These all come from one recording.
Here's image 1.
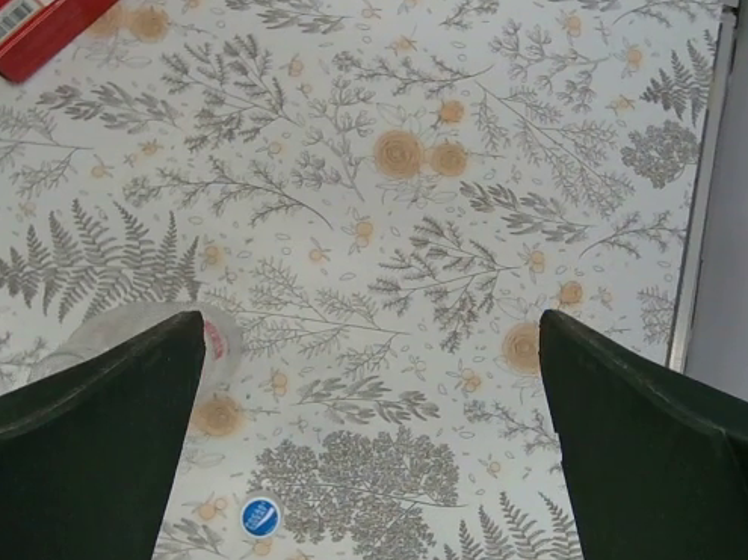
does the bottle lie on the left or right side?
left
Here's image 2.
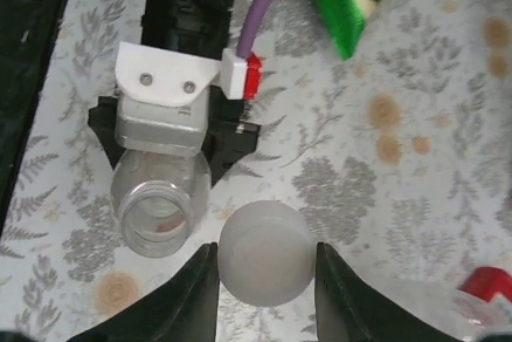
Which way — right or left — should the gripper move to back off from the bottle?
right
